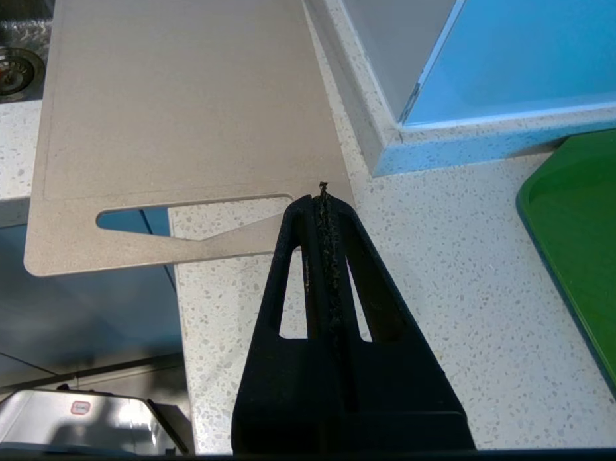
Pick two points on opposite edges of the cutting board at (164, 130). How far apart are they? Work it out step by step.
Real size ≈ 23.4 cm
Opposite edges: (40, 130), (335, 130)
Size in pixels = 335 − 40 = 295 px
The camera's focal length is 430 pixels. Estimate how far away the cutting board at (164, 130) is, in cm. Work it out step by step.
Depth = focal length × real size / size in pixels = 430 × 23.4 / 295 = 34.1 cm
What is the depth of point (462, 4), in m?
0.215
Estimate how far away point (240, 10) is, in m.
0.411
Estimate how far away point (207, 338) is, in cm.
27.2
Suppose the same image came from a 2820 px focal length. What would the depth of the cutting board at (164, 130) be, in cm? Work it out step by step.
Depth = focal length × real size / size in pixels = 2820 × 23.4 / 295 = 223.7 cm
